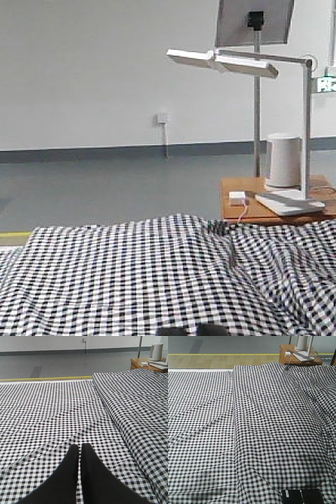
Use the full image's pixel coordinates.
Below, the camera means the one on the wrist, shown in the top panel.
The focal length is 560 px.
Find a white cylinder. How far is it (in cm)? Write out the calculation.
Location: (284, 160)
Endpoints: (284, 133), (284, 188)
Size in pixels = 188 - 133 = 55 px
Real size ≈ 18.6 cm
Distance from the camera = focal length * real size / size in pixels = 560 * 18.6 / 55 = 189.4 cm
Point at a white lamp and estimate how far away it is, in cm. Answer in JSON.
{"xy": [263, 64], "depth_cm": 142.6}
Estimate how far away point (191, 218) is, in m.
1.43
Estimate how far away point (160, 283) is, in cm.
107.9
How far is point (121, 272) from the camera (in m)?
1.15
